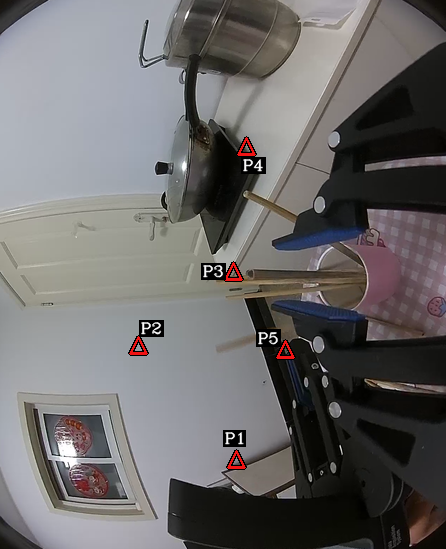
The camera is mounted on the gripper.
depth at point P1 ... 113.6 centimetres
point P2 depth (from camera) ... 144.9 centimetres
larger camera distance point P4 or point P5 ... point P5
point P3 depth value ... 61.6 centimetres
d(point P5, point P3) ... 123.0 centimetres
